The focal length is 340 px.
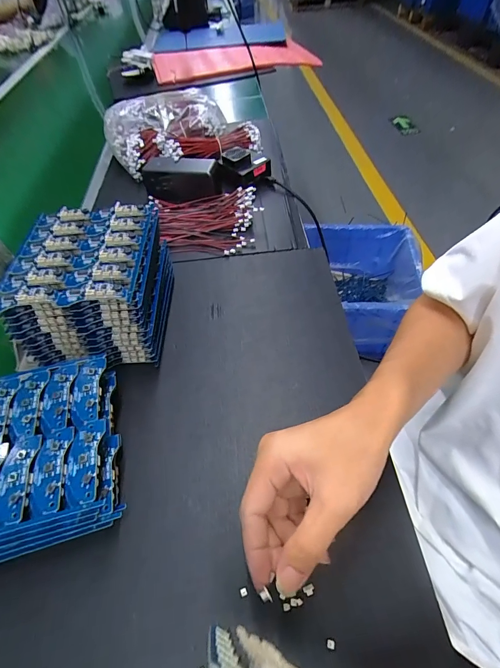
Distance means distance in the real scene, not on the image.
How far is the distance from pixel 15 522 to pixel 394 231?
4.330 ft

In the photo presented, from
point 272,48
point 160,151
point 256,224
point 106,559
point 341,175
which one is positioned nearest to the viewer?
point 106,559

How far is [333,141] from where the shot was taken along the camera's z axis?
171.8 centimetres

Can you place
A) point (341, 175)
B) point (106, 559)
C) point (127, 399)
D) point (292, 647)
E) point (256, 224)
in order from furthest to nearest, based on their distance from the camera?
1. point (341, 175)
2. point (256, 224)
3. point (127, 399)
4. point (106, 559)
5. point (292, 647)

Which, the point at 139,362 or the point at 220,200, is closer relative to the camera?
the point at 139,362

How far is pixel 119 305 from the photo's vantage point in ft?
1.076

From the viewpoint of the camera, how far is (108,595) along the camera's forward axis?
268mm

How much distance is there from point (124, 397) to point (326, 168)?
74.49 inches

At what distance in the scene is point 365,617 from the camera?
0.250 m

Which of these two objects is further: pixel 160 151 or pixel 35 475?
pixel 160 151

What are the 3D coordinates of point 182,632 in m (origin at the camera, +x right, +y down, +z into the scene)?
(-0.050, 0.222, 0.251)

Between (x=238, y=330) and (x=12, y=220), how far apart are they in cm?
158.8

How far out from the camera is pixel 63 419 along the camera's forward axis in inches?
11.40

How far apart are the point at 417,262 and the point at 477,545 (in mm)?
963

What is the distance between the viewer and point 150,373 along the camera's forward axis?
0.388 m

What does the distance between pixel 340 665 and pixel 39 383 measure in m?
0.321

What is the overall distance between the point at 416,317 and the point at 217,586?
295mm

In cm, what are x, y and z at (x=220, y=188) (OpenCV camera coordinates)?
(-5.2, -25.7, 59.9)

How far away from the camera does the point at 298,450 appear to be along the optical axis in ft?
0.707

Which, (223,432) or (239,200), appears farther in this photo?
(239,200)

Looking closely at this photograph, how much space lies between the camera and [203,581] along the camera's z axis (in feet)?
0.883

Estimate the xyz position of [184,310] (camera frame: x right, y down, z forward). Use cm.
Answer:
(-8.6, -3.1, 44.4)

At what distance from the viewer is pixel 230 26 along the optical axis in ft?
4.166
